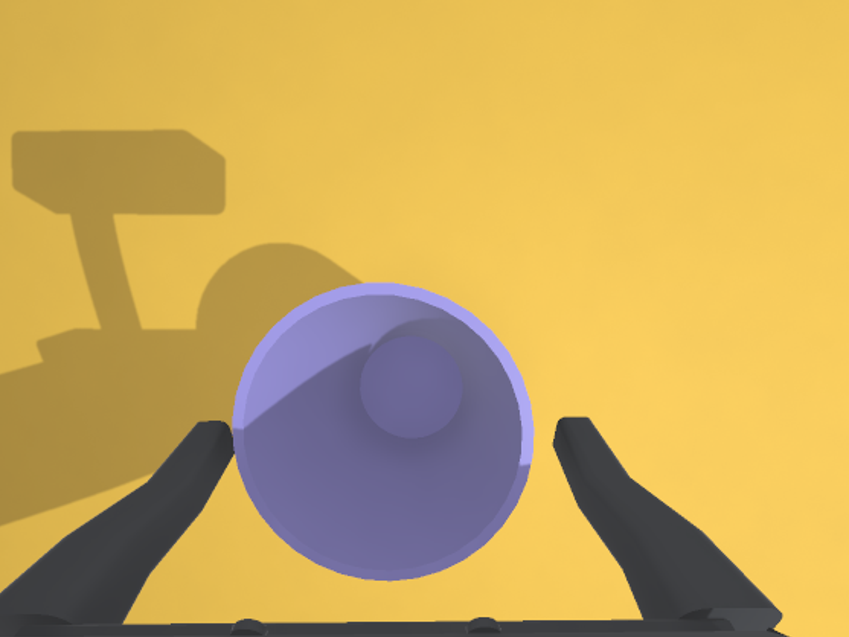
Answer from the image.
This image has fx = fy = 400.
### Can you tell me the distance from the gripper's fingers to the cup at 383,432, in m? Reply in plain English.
That's about 0.079 m.

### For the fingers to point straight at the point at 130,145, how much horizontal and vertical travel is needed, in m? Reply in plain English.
Shift 0.133 m left and 0.066 m up.

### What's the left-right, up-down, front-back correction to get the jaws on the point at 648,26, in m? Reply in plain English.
0.107 m right, 0.111 m up and 0.139 m forward from the fingertips.

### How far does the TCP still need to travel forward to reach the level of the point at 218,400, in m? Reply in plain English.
About 0.077 m along the axis.

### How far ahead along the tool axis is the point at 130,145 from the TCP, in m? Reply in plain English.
About 0.135 m along the axis.

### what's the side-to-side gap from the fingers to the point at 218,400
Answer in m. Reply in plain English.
My estimate is 0.095 m left.

